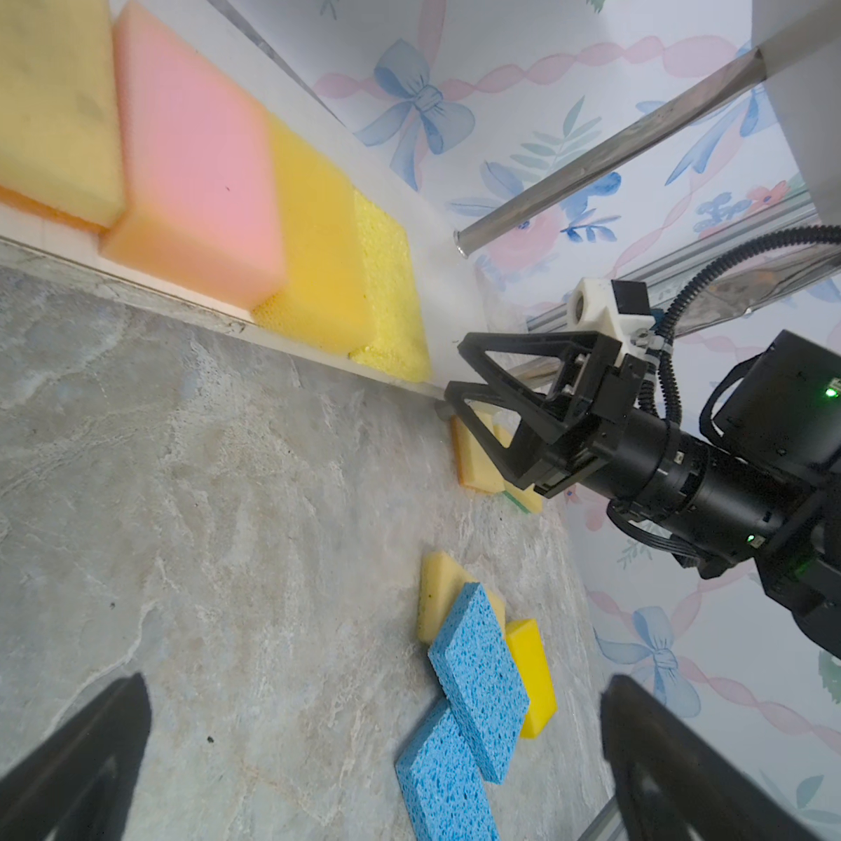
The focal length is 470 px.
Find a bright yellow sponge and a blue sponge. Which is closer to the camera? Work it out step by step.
Bright yellow sponge: at (521, 632), depth ~ 46.6 cm
Blue sponge: at (470, 652), depth ~ 36.2 cm
Compare the depths: 36.2 < 46.6
Answer: blue sponge
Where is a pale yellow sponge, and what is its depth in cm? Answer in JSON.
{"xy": [395, 354], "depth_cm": 30.9}
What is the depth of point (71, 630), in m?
0.197
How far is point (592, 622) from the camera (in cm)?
71.7
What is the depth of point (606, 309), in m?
0.324
